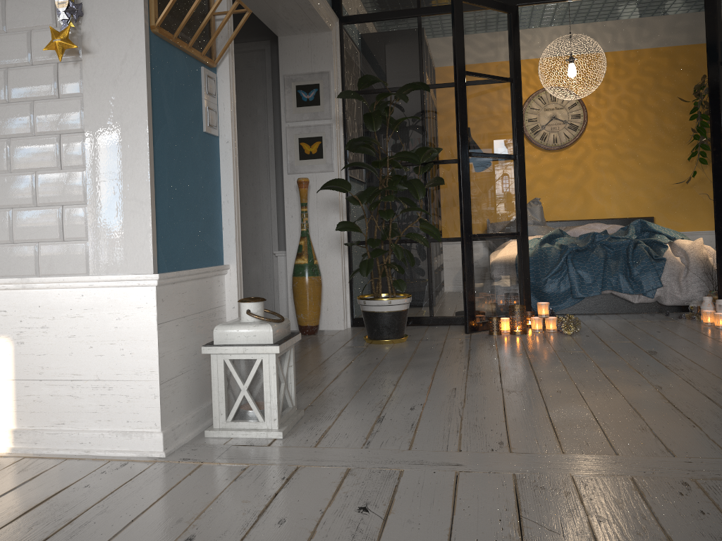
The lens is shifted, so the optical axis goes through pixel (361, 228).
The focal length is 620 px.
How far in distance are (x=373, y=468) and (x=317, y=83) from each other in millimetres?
3358

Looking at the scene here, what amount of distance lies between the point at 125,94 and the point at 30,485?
1.23 metres

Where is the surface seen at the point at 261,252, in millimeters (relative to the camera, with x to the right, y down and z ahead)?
(-816, 203, 5139)

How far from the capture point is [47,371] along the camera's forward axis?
6.96ft

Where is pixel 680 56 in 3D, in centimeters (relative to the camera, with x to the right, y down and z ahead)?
(349, -187, 680)

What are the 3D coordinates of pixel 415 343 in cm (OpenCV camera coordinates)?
(34, 73, 393)

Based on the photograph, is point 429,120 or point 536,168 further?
point 536,168

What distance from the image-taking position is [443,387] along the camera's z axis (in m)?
2.80

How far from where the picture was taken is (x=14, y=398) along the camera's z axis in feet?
7.04

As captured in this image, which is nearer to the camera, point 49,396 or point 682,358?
point 49,396

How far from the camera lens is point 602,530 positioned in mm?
1424

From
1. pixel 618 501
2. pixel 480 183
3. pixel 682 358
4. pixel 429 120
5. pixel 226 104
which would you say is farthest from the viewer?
pixel 429 120

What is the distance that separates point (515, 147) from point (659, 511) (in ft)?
10.7

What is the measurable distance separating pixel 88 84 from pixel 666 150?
20.9 ft

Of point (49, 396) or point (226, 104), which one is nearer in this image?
point (49, 396)

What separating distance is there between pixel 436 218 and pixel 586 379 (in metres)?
2.02

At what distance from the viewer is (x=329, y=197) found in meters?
4.65

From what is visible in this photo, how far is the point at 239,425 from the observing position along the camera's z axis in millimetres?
2207

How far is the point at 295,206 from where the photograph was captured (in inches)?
185

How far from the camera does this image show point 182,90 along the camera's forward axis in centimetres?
229

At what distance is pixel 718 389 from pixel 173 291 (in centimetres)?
221

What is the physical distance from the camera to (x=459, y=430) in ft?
7.15

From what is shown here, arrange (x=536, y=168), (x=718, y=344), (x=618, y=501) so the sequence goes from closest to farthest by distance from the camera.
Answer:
(x=618, y=501)
(x=718, y=344)
(x=536, y=168)
